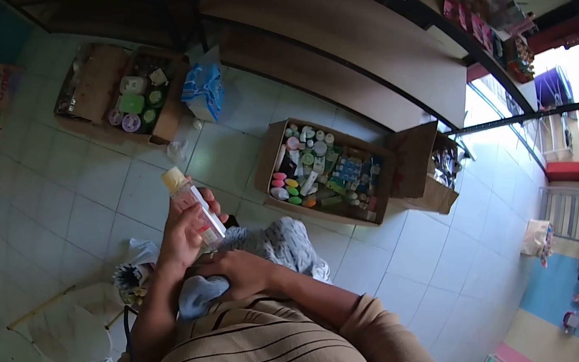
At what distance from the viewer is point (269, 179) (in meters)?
1.029

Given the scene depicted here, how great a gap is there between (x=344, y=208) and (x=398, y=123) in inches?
22.70

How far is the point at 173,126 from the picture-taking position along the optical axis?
1.035 metres

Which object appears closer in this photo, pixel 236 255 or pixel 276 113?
pixel 236 255

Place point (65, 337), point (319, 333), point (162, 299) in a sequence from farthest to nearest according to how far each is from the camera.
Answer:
point (65, 337), point (162, 299), point (319, 333)

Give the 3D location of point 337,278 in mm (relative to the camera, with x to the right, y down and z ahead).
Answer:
(256, 487, 1230)

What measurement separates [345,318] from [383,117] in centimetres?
112.2

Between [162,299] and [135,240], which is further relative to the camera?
[135,240]

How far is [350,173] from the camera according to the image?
1167mm

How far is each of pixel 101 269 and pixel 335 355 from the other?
1.406 metres

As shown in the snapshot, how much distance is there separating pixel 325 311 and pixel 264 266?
0.376ft

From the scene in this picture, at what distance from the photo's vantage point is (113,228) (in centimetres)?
108.3

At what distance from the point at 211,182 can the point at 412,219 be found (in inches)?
43.31

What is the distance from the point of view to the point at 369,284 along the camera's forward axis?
1266 millimetres

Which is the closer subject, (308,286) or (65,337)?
(308,286)

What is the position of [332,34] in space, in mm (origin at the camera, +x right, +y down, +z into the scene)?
(190, -575, 896)

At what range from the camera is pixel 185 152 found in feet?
3.795

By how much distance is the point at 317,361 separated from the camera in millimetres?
195

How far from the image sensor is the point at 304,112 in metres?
1.237

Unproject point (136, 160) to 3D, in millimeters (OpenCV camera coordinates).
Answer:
(-745, -113, 1111)

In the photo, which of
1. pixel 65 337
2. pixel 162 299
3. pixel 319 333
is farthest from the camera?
pixel 65 337

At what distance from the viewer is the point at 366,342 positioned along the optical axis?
0.294 metres

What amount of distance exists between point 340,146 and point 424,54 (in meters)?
0.616
